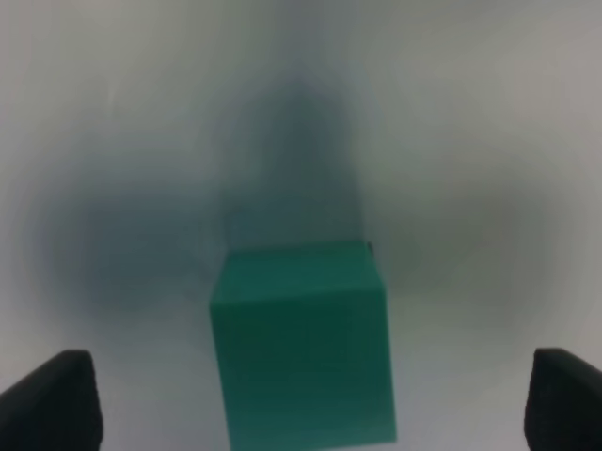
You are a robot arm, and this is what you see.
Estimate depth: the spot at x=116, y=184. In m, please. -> Close to 0.153 m.
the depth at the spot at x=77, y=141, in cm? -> I'd say 15.0 cm.
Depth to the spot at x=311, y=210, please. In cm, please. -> Maybe 15.6 cm.
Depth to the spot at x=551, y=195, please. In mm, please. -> That's 156 mm.
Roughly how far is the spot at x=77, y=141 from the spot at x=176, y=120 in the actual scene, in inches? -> Around 1.0 in, point to point.
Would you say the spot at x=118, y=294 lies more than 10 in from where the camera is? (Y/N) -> N
